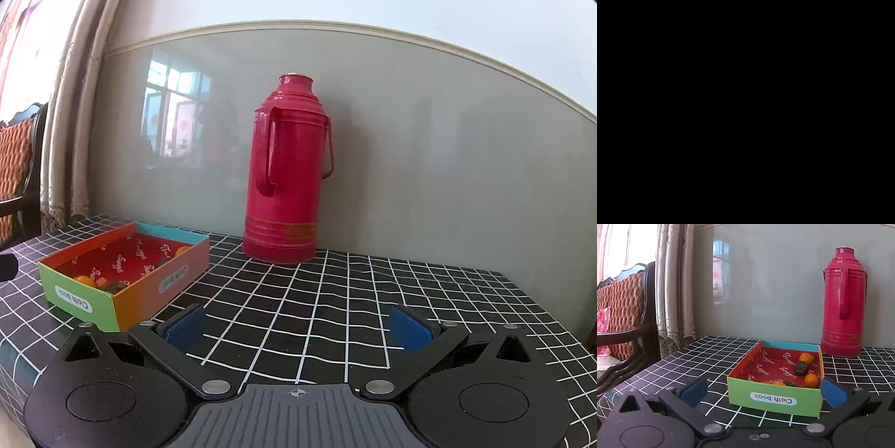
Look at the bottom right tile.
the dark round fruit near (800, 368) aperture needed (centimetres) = 3.7
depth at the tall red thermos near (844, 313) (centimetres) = 49.2
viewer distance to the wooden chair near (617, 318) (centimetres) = 76.6
